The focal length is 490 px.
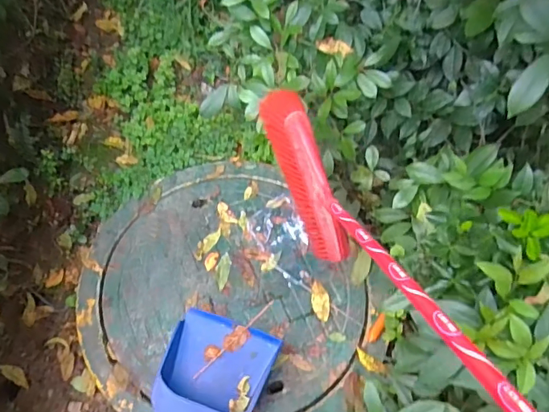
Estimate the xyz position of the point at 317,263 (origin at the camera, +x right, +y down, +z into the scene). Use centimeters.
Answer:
(12.0, 16.7, 140.6)

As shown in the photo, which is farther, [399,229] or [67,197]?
[67,197]

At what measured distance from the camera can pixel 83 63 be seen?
1.955 meters

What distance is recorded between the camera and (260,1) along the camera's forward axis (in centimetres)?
147.0

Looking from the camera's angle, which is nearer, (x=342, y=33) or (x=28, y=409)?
(x=28, y=409)

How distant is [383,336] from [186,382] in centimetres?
52.7

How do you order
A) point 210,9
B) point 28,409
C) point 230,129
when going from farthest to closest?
1. point 210,9
2. point 230,129
3. point 28,409

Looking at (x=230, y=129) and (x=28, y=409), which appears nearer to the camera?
(x=28, y=409)

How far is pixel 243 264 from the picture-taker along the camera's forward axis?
4.545ft

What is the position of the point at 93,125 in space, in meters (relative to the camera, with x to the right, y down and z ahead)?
(-0.680, -0.301, 1.817)

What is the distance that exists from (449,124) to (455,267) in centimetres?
77.5

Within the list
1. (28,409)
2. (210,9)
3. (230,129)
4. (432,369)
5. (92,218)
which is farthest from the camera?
(210,9)

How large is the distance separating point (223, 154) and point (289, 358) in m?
0.725

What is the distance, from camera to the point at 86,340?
4.112ft

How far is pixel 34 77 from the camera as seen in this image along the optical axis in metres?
1.896

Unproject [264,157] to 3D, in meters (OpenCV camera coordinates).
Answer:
(-0.037, -0.158, 1.626)

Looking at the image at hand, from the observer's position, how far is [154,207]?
4.865ft

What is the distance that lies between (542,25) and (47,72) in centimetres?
178.6

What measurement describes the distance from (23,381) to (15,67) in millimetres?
1259

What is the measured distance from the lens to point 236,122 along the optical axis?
1740mm

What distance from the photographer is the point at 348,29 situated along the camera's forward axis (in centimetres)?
153.0

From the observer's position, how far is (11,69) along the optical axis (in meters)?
1.902

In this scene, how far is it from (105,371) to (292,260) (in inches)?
23.37
